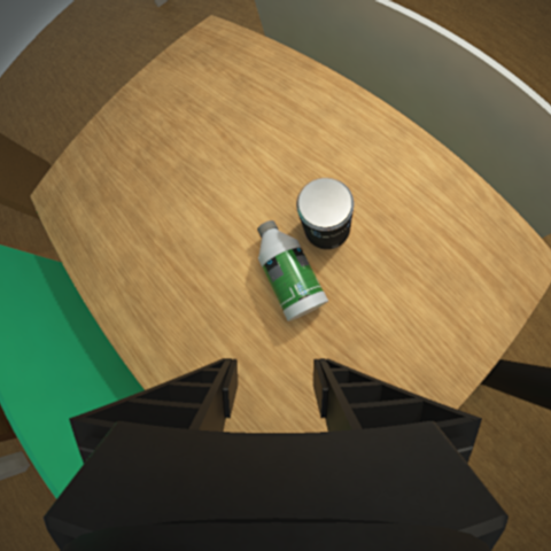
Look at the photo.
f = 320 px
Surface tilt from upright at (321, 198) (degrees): 90 deg
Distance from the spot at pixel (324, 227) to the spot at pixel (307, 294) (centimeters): 9.3 cm
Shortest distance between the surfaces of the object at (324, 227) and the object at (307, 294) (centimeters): 1.5 cm
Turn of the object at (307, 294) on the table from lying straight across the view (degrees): 64 deg
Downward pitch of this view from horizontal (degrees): 76 deg
